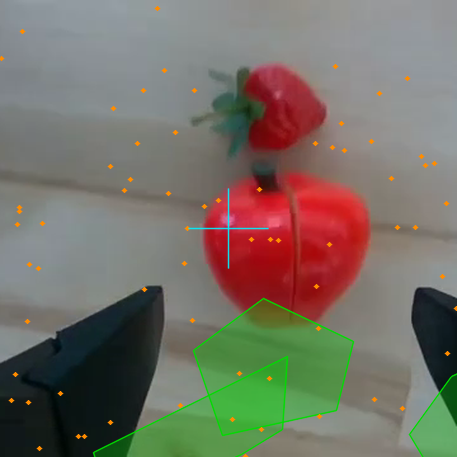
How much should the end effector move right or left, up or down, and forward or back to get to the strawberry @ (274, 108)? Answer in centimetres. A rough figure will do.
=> 0 left, then 5 up, then 6 forward
